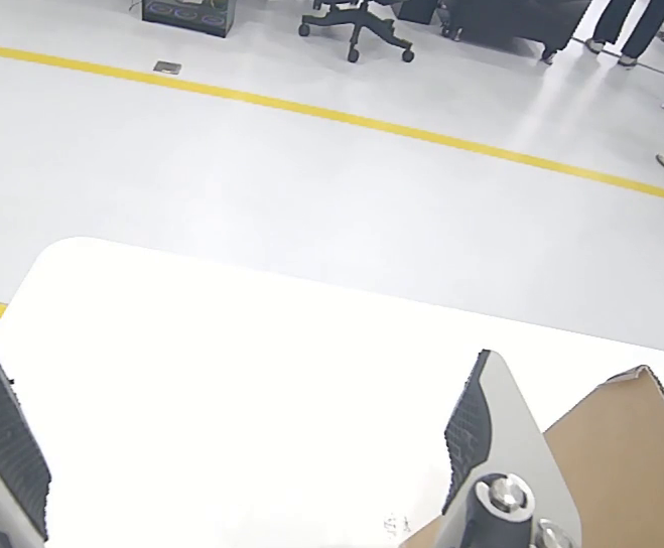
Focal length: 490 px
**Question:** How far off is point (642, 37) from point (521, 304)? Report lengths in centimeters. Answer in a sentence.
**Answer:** The straight-line distance between point (521, 304) and point (642, 37) is 324 cm.

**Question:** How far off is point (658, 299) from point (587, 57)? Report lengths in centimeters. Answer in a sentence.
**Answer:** The straight-line distance between point (587, 57) and point (658, 299) is 256 cm.

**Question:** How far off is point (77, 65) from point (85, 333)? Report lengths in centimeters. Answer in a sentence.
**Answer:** The straight-line distance between point (85, 333) and point (77, 65) is 206 cm.

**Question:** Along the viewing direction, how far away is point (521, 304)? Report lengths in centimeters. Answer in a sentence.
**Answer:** From the lens, point (521, 304) is about 167 cm away.

